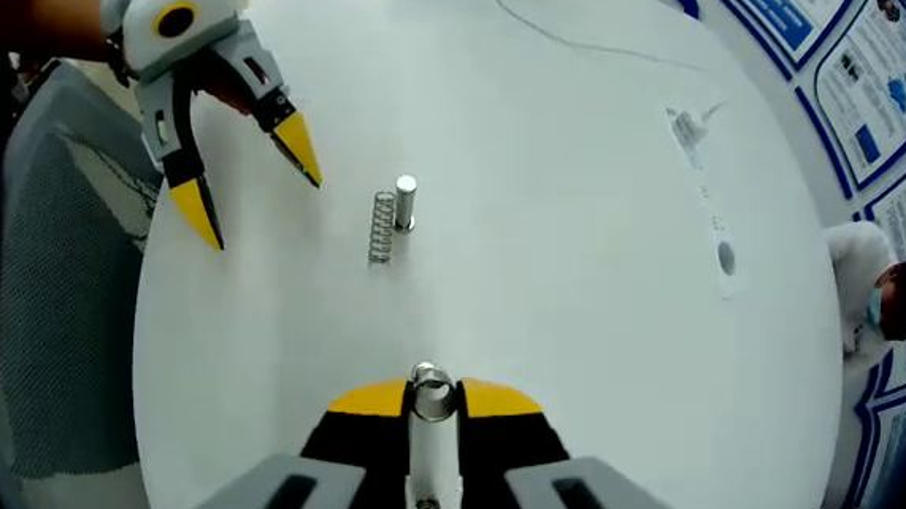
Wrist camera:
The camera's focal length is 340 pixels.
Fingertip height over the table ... 9.3 cm
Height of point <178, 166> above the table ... 8.2 cm
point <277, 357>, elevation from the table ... 0.0 cm
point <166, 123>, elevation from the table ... 9.8 cm
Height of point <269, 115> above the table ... 8.0 cm
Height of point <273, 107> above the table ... 8.1 cm
